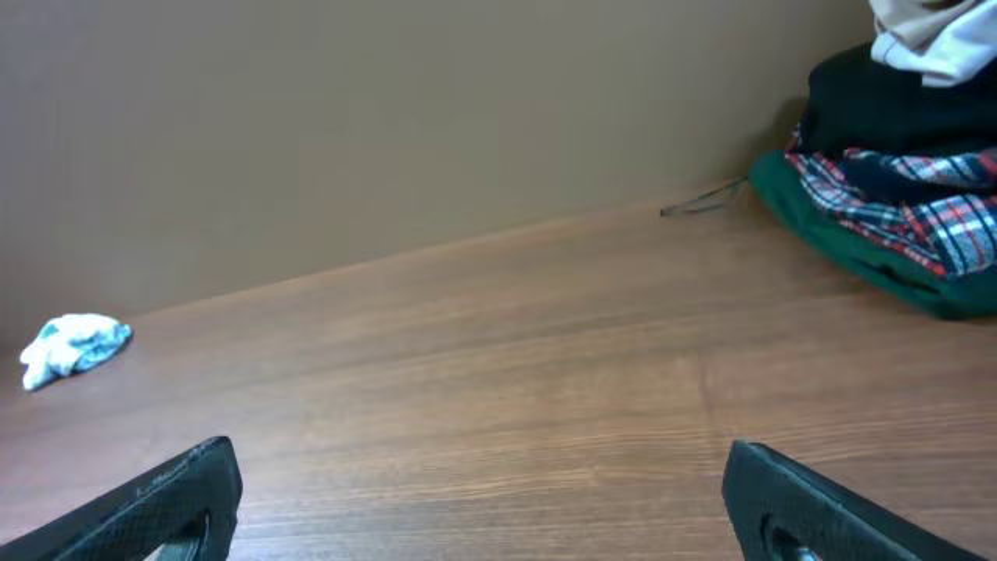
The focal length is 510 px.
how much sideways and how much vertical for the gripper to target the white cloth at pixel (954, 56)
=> Shift 0.27m right and 0.07m up.
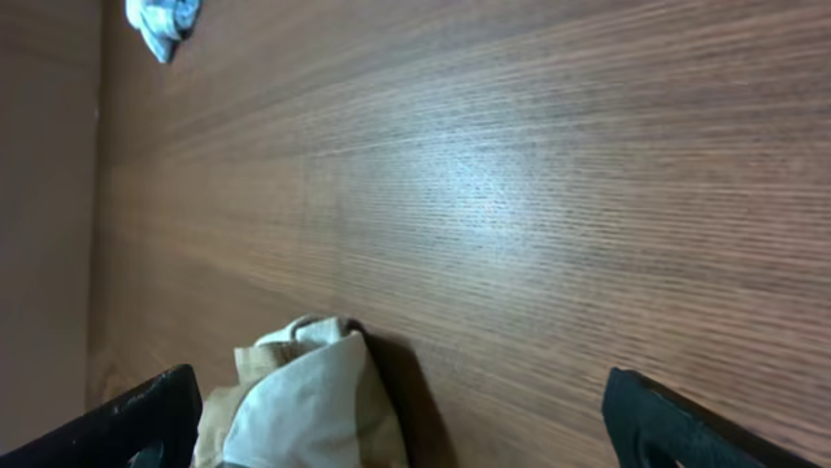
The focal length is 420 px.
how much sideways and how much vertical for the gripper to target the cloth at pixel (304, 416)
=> Shift 0.05m left and 0.10m down.
